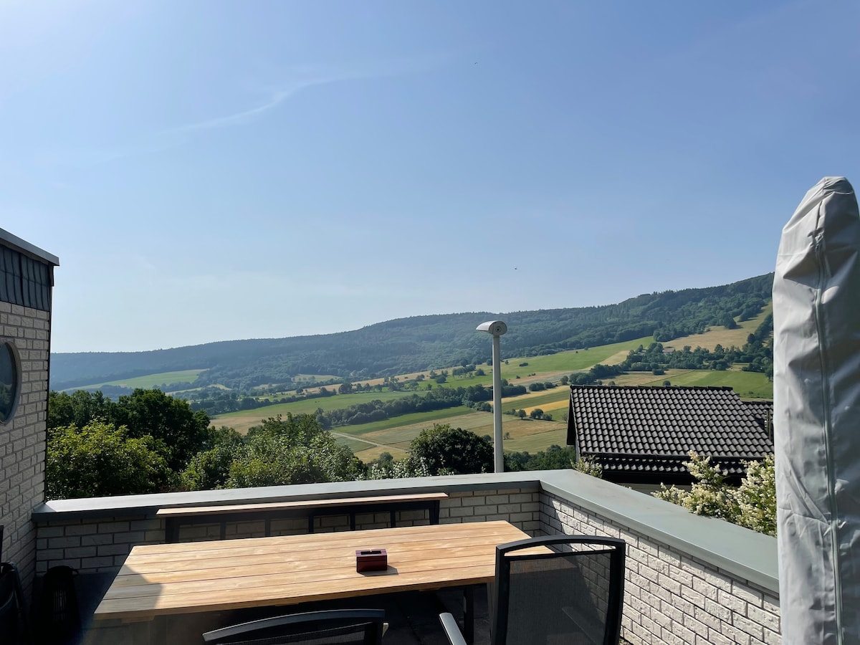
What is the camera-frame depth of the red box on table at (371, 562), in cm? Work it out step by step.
Opposite edges: (356, 561), (387, 561)
True span across the view ≈ 13.9 cm
Span in the image = 387 - 356 = 31 px
Focal length ≈ 570 px
Depth = focal length · true span / span in the image = 570 · 13.9 / 31 = 255.6 cm
